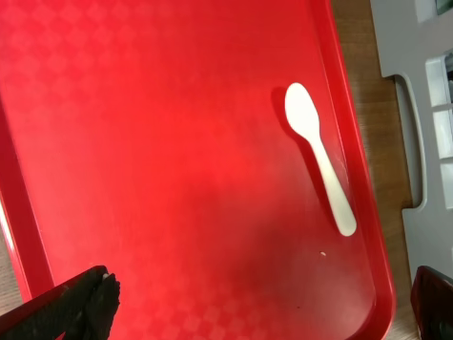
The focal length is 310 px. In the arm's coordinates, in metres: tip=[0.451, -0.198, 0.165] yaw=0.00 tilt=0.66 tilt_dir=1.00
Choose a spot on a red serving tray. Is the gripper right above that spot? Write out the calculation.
Red serving tray: pixel (153, 172)
Where the gripper would land: (180, 230)
Gap right in the picture ≈ -0.023 m
Gap up in the picture ≈ 0.046 m
Picture right, in the arm's axes = (cos(yaw), sin(yaw)) = (cos(0.00), sin(0.00)) = (1.000, 0.000)
Picture up, in the arm's axes = (-sin(yaw), cos(yaw)) = (0.000, 1.000)
Move = gap right * picture right + gap up * picture up = -0.023 * (1.000, 0.000) + 0.046 * (0.000, 1.000) = (-0.023, 0.046) m
Goal = tip + move = (0.451, -0.198) + (-0.023, 0.046) = (0.428, -0.152) m
Length of the move = sqrt((-0.023)^2 + 0.046^2) = 0.051 m
Lined up (within 0.02 m)? 0.051 >= 0.02, so no
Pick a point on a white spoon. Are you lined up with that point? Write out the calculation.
White spoon: pixel (300, 113)
Where the gripper would land: (180, 230)
Gap right in the picture ≈ 0.106 m
Gap up in the picture ≈ 0.108 m
Picture right, in the arm's axes = (cos(yaw), sin(yaw)) = (cos(0.00), sin(0.00)) = (1.000, 0.000)
Picture up, in the arm's axes = (-sin(yaw), cos(yaw)) = (0.000, 1.000)
Move = gap right * picture right + gap up * picture up = 0.106 * (1.000, 0.000) + 0.108 * (0.000, 1.000) = (0.106, 0.108) m
Goal = tip + move = (0.451, -0.198) + (0.106, 0.108) = (0.557, -0.090) m
Length of the move = sqrt(0.106^2 + 0.108^2) = 0.151 m
Lined up (within 0.02 m)? 0.151 >= 0.02, so no
